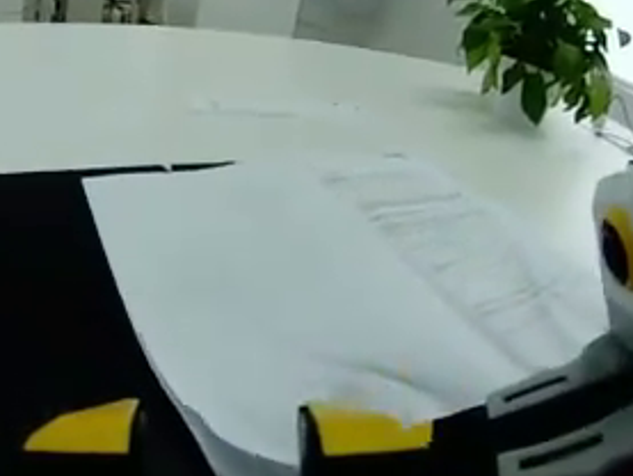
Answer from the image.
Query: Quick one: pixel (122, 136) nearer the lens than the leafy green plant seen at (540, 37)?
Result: Yes
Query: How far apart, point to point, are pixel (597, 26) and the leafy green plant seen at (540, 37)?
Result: 15.3 cm
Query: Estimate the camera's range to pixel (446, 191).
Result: 46.8 cm
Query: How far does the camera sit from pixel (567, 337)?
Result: 29.4 cm
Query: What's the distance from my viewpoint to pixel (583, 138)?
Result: 108.0 cm
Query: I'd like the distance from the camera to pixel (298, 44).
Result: 114.6 cm
